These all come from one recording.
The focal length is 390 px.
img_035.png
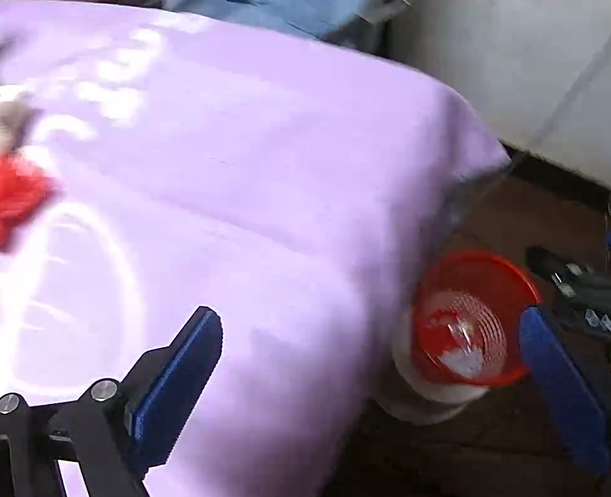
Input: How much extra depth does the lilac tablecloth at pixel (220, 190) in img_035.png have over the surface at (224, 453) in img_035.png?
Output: By about 0.066 m.
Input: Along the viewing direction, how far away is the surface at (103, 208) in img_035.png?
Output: Looks like 0.210 m.
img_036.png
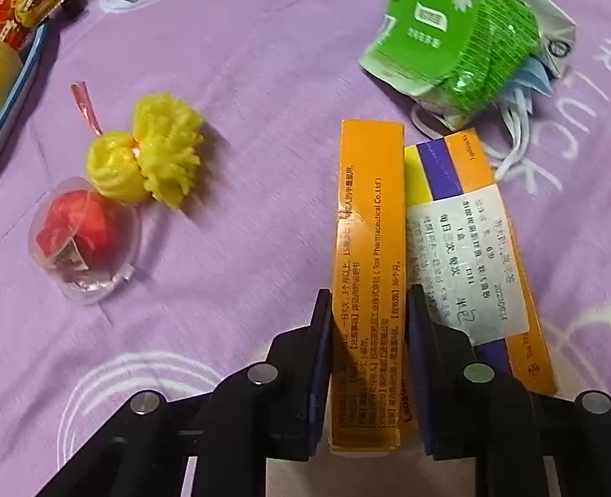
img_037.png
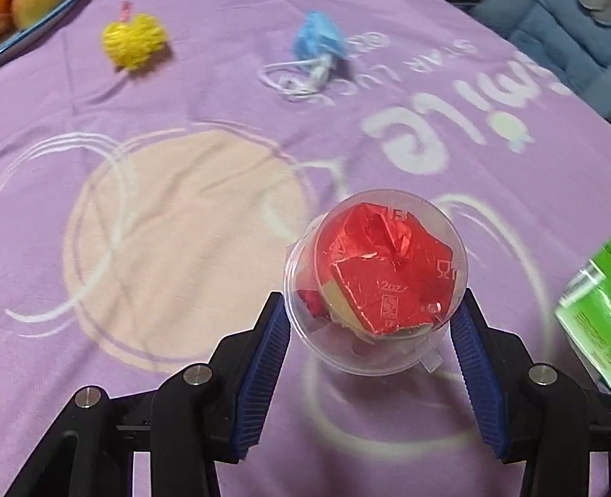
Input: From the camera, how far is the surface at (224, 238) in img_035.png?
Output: About 0.193 m.
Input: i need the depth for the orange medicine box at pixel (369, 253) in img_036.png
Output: Roughly 0.112 m.
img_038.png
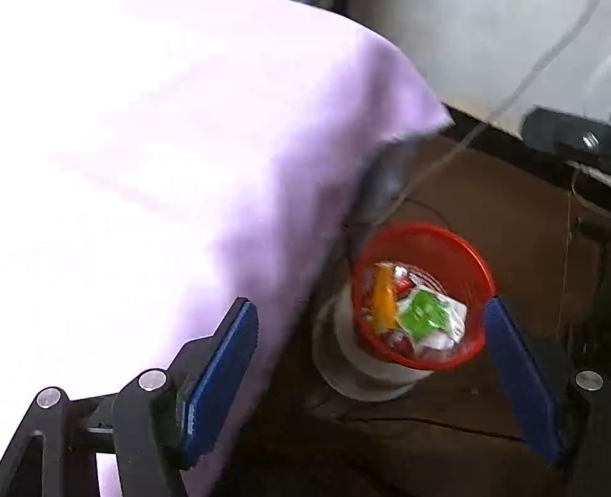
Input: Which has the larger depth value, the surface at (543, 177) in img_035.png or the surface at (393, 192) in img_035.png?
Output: the surface at (543, 177) in img_035.png
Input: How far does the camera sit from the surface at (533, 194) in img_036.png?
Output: The depth is 0.138 m.
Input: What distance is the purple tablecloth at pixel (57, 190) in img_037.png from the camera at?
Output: Roughly 0.221 m from the viewpoint.
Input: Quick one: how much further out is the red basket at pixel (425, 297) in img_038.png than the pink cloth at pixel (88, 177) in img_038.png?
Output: Something like 0.400 m.
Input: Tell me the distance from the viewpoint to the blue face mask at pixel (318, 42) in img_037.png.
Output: The blue face mask at pixel (318, 42) in img_037.png sits about 0.257 m away.
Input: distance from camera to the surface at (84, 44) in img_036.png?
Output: Its depth is about 0.251 m.
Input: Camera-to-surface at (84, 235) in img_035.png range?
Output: About 0.202 m.
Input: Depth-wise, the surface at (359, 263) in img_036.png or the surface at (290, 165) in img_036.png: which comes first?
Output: The surface at (359, 263) in img_036.png is nearer the lens.
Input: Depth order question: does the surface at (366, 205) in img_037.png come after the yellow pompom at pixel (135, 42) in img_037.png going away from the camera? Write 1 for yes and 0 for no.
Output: 0
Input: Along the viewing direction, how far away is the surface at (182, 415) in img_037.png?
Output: About 0.070 m from the camera.
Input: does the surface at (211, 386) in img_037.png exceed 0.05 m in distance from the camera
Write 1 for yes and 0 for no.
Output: 1
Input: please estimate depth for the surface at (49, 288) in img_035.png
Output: Approximately 0.187 m.
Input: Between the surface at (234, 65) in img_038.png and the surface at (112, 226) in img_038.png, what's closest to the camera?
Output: The surface at (112, 226) in img_038.png is nearer the lens.
